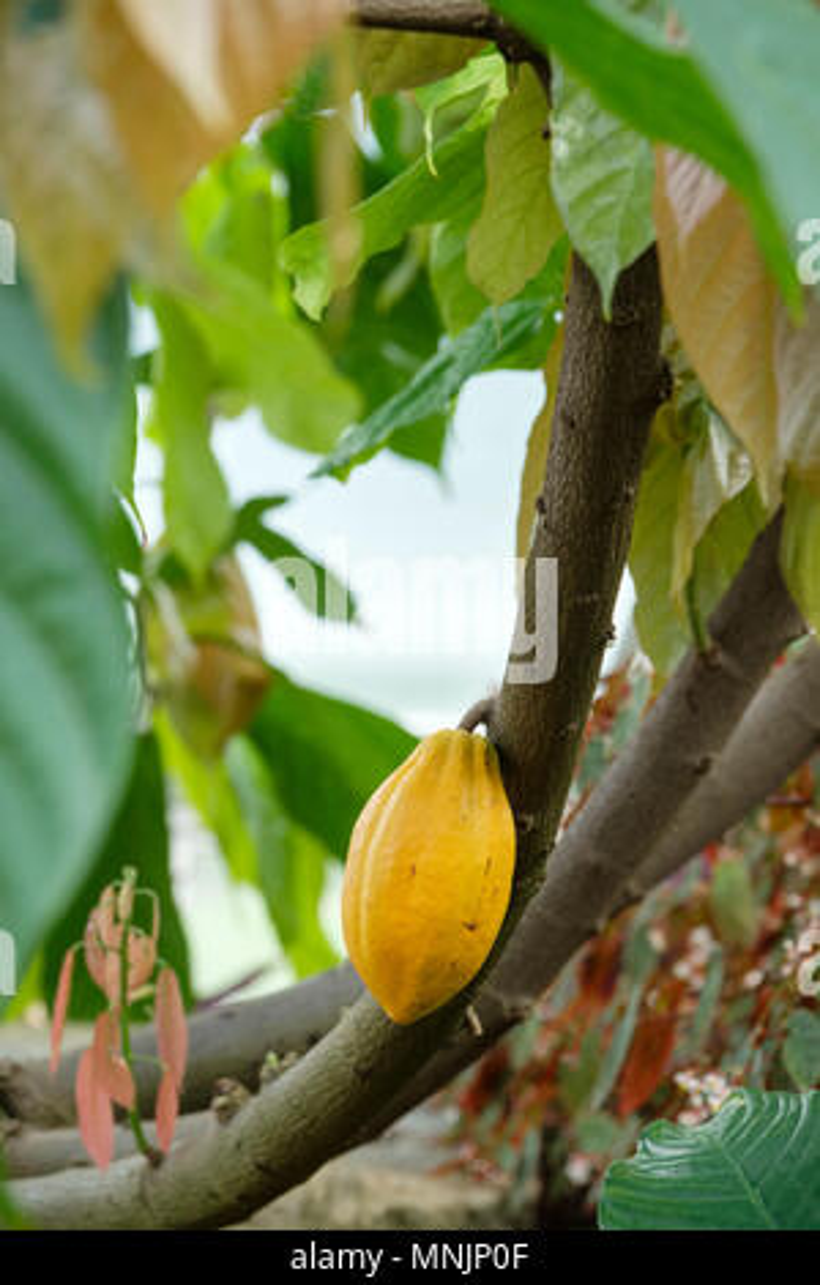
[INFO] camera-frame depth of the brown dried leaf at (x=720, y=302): 99.8 centimeters
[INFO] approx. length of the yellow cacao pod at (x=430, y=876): 15.2 centimeters
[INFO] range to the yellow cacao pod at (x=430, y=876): 117.3 centimeters
